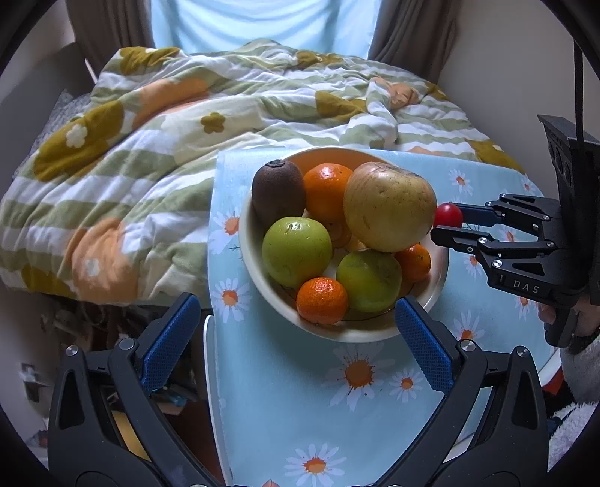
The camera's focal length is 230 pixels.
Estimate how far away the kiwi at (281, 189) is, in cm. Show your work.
True span ~ 4.6 cm
Endpoints: (252, 201), (303, 181)
Span in pixels = sqrt((303 - 252)**2 + (201 - 181)**2) = 55 px
Depth = focal length * true span / span in pixels = 230 * 4.6 / 55 = 19.2 cm
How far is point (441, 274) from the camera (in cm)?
18.2
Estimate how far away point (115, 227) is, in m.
0.417
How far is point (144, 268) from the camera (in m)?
0.387
